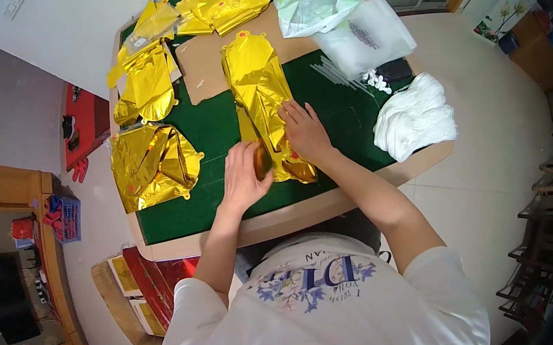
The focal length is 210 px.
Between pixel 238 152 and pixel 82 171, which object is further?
pixel 82 171

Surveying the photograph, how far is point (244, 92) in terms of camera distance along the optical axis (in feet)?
1.585

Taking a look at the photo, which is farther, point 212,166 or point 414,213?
point 212,166

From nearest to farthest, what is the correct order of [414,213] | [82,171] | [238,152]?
[414,213]
[238,152]
[82,171]

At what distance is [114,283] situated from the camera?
60.8 cm

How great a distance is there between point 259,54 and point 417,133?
0.435 m

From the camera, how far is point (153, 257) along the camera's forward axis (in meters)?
0.486

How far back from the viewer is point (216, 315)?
230 millimetres

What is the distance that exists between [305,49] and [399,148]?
1.088 feet

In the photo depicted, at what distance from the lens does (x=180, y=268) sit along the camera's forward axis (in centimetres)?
72.3

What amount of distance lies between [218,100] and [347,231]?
218.3 centimetres

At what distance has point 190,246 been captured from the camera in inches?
18.66

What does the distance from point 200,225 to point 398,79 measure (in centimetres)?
62.1

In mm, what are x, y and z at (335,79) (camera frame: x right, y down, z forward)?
(147, -223, 467)

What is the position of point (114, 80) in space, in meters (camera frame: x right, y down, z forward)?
(-0.567, -0.318, 0.534)

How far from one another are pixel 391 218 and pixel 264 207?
0.272 meters

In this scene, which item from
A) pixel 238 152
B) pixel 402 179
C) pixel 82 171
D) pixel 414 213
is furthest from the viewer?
pixel 82 171

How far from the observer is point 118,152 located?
485mm

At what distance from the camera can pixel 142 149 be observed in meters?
0.478

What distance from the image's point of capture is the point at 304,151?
444 millimetres

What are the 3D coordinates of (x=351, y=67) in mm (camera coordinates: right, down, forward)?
(190, -256, 457)

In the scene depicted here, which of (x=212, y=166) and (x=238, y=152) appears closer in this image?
(x=238, y=152)

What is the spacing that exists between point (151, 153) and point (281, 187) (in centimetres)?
33.6
